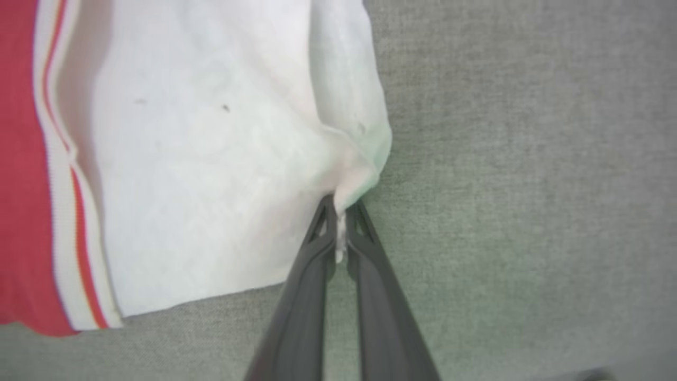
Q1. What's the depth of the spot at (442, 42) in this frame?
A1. 0.083 m

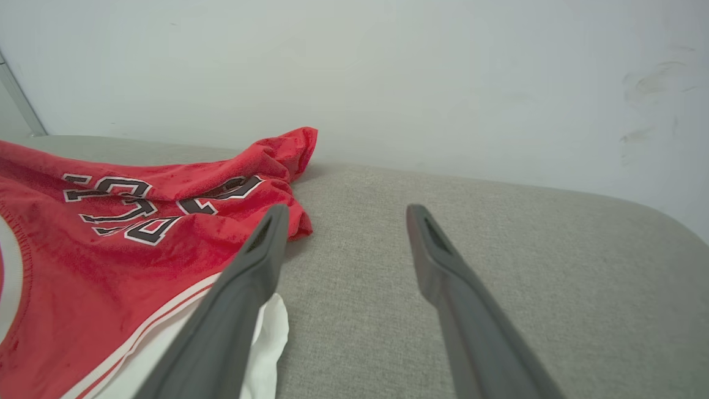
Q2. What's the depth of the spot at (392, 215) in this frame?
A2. 0.327 m

